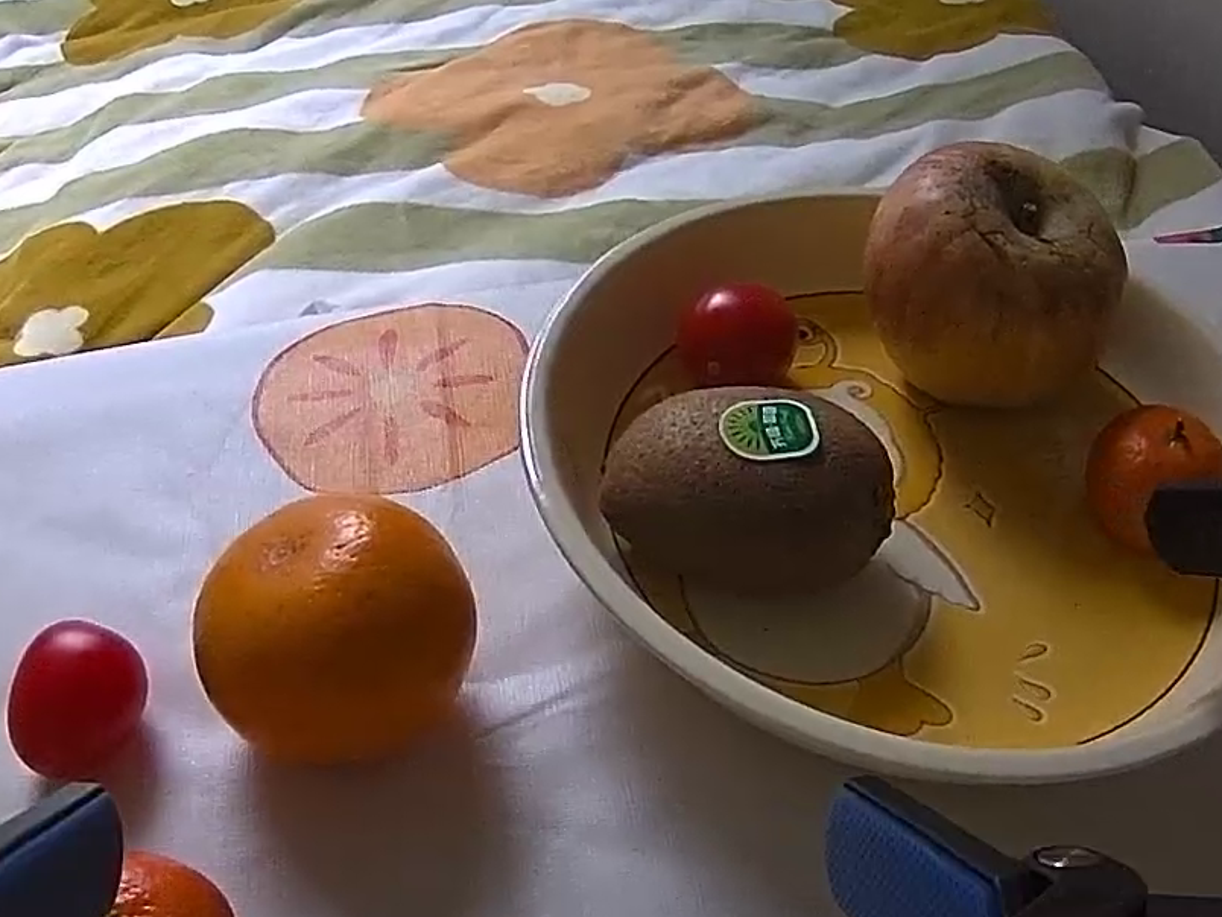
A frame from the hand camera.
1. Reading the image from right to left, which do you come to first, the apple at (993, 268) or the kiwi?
the apple
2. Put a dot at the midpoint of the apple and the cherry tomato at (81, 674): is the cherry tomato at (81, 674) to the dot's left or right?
left
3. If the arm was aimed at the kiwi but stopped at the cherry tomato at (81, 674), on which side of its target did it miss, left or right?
left
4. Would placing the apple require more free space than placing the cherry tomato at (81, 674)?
yes
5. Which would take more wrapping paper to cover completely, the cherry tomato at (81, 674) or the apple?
the apple
